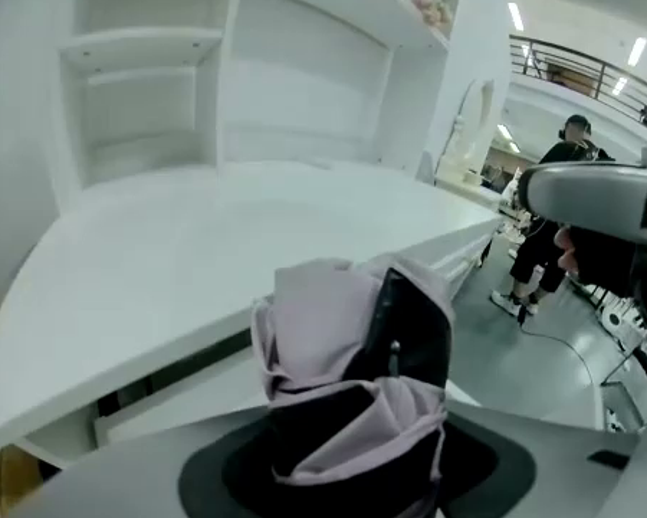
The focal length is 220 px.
What's the distance to pixel (263,223) from the camera position?
Roughly 230 mm

What's the distance to pixel (281,154) from the camera position?
Roughly 685 mm

What's the distance to pixel (318,255) from the camera position?
Roughly 187 mm

What's the distance to pixel (237,314) from the camera position?
Roughly 121 mm

What's the distance to pixel (189,346) from the camera position?
Roughly 105 mm

